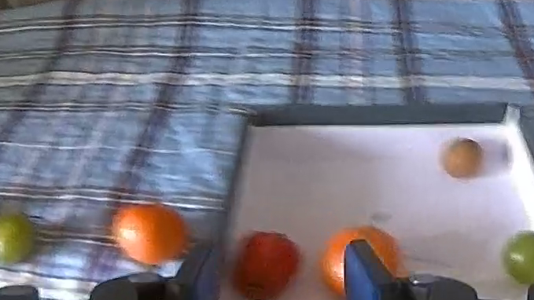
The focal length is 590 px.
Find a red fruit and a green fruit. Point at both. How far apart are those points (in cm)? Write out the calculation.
Red fruit: at (268, 261), depth ≈ 27.6 cm
Green fruit: at (526, 254), depth ≈ 26.9 cm
Offset in the image plane ≈ 12.9 cm
Depth offset = 27.6 - 26.9 = 0.7 cm
Distance = sqrt(offset in the image plane^2 + depth offset^2) = sqrt(12.9^2 + 0.7^2) = 12.9 cm
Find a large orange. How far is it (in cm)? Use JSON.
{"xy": [150, 232], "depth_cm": 30.2}
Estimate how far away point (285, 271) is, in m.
0.28
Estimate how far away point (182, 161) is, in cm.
39.3
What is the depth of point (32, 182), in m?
0.39
